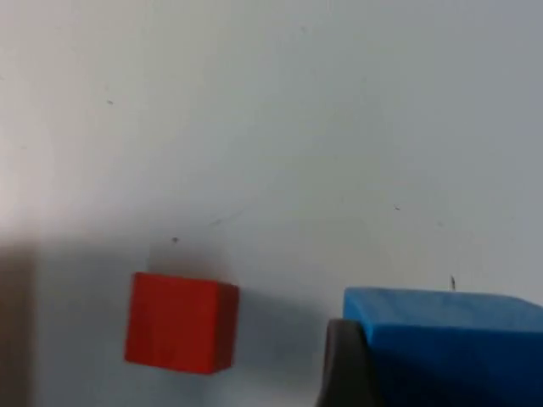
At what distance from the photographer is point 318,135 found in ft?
1.095

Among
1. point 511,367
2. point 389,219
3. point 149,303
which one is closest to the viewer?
point 511,367

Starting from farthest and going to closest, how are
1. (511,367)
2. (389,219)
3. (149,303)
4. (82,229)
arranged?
1. (82,229)
2. (389,219)
3. (149,303)
4. (511,367)

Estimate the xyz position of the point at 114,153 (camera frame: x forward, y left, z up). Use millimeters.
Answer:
(358, 107, 45)

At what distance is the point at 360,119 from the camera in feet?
1.083

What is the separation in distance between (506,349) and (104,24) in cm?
36.1

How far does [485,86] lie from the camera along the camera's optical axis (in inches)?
12.56

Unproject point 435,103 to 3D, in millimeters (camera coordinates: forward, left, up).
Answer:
(323, -102, 71)

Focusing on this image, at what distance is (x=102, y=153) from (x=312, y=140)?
0.480 feet

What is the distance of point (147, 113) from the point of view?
1.177 ft

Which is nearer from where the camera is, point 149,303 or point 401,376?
point 401,376

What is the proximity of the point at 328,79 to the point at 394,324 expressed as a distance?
0.849ft

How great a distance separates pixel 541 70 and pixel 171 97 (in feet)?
0.772

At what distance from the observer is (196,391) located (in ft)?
1.050

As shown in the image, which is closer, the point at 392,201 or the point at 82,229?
the point at 392,201

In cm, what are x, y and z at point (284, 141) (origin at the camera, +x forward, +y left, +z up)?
(33.7, -0.9, 5.1)

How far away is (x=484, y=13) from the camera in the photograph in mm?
326

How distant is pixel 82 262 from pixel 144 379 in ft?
0.290

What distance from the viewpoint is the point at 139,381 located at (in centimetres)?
32.8

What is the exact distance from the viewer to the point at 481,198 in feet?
1.013

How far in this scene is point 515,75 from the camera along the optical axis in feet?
1.039

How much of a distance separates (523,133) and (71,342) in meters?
0.311

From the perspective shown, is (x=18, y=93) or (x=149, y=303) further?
(x=18, y=93)
